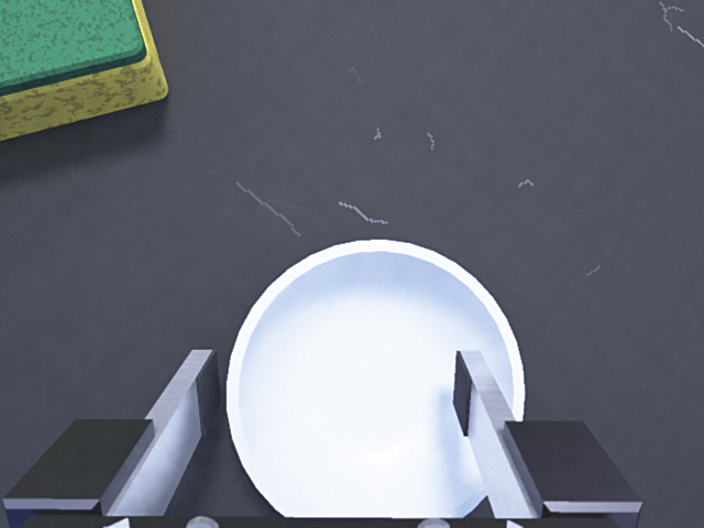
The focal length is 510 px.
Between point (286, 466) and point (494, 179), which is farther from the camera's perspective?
point (494, 179)

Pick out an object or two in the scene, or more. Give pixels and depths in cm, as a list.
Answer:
- bowl [365, 384]: 16.0 cm

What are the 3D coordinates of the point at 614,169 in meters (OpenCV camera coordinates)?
(0.094, -0.034, 0.182)

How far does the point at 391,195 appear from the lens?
0.567 ft

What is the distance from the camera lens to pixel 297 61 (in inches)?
6.88

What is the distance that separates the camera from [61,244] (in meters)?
0.160

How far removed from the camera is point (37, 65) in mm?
135

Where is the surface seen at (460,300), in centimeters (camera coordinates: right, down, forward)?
(3.2, 1.1, 15.3)

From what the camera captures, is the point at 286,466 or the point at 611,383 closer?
the point at 286,466

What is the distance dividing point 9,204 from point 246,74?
0.281 ft

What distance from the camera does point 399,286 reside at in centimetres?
15.9

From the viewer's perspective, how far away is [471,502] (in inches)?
5.43

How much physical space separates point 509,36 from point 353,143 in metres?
0.070

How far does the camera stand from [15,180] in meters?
0.160

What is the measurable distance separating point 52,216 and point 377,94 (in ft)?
0.370

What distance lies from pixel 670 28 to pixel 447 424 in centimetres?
16.8

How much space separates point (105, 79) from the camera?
5.74 inches
